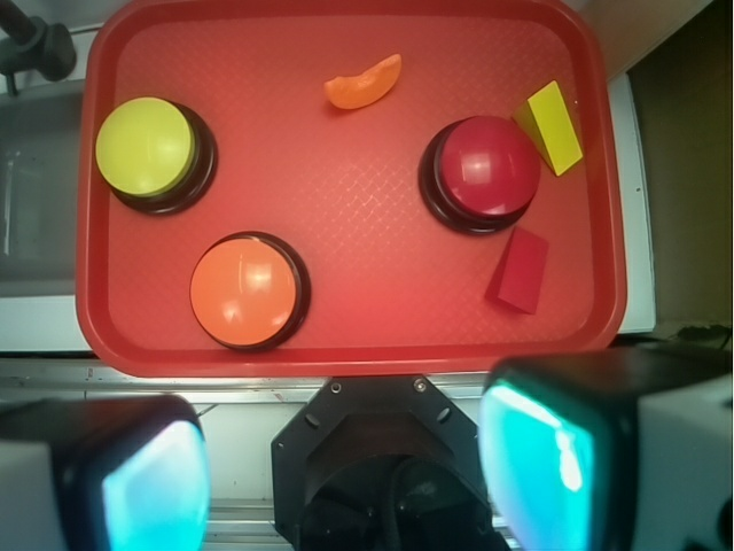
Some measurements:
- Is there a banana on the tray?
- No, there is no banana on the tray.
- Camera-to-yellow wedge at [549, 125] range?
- Approx. 27.8 cm
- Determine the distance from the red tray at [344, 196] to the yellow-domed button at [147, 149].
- Approx. 14.4 cm
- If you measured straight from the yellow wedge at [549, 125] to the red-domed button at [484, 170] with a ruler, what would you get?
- Approx. 7.6 cm
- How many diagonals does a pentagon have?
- A pentagon has five diagonals.
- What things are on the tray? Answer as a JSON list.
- ["yellow-green button", "orange button", "red button", "orange curved piece", "yellow wedge block", "red wedge block"]
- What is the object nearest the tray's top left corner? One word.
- Button
